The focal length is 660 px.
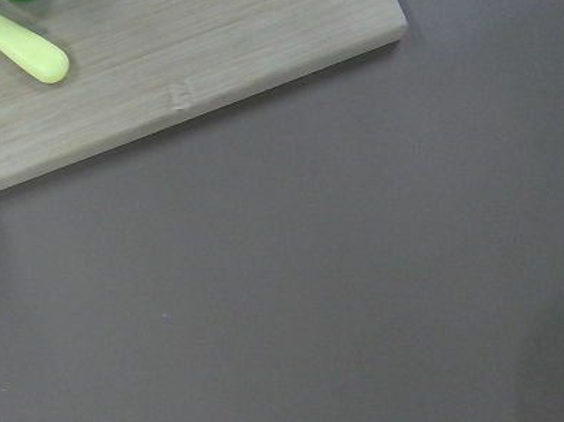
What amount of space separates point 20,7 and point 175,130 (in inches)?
4.60

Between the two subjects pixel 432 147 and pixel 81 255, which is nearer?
pixel 81 255

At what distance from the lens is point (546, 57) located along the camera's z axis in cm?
42.6

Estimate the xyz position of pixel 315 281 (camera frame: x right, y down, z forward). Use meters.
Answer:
(0.019, 0.041, 0.386)

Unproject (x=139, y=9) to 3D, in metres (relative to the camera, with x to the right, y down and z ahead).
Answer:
(-0.085, -0.120, 0.395)

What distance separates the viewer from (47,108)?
37.8 centimetres

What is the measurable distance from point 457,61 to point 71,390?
0.994 feet

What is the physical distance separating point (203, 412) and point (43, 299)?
0.113 m

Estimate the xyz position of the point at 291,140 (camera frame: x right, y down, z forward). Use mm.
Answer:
(5, -42, 402)

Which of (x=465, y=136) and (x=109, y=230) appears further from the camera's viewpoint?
(x=465, y=136)

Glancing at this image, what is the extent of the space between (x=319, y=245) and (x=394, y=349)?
73mm

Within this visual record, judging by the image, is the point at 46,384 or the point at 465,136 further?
the point at 465,136

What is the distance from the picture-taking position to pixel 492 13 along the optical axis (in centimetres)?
42.9

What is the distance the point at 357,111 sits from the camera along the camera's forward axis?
1.342 ft

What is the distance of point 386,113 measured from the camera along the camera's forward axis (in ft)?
1.346

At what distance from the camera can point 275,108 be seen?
40.5 centimetres

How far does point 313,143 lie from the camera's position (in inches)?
15.85

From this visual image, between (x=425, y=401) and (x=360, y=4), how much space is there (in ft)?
0.774

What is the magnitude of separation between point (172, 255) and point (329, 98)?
135 mm

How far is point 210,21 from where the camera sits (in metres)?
0.397

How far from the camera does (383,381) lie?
377 mm
